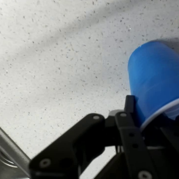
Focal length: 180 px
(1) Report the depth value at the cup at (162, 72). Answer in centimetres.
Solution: 13.3 centimetres
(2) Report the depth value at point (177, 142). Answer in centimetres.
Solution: 8.9 centimetres
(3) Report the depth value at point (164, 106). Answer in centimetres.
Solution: 10.7 centimetres
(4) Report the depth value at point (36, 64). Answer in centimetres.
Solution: 25.4 centimetres
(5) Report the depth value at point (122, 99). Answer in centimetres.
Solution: 26.1 centimetres
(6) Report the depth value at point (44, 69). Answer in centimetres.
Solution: 25.7 centimetres
